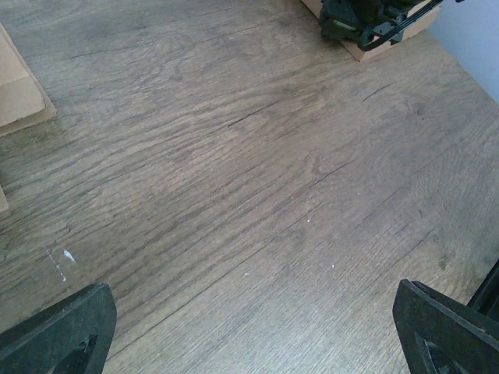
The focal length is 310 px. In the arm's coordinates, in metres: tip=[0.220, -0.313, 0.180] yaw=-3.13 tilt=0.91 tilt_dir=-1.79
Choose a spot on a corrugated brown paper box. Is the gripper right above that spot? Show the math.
Corrugated brown paper box: at (25, 103)
Spot straight below the gripper: (194, 322)
Offset right in the picture ≈ -0.156 m
Offset up in the picture ≈ 0.165 m
Picture right, in the arm's axes = (cos(yaw), sin(yaw)) = (cos(-3.13), sin(-3.13)) = (-1.000, -0.012)
Picture up, in the arm's axes = (-sin(yaw), cos(yaw)) = (0.012, -1.000)
Move = offset right × picture right + offset up × picture up = -0.156 × (-1.000, -0.012) + 0.165 × (0.012, -1.000) = (0.158, -0.163) m
Goal = tip + move = (0.220, -0.313) + (0.158, -0.163) = (0.378, -0.476) m
Distance to move = √(0.158² + (-0.163)²) = 0.227 m
Lined up (within 0.02 m)? 0.227 ≥ 0.02, so no
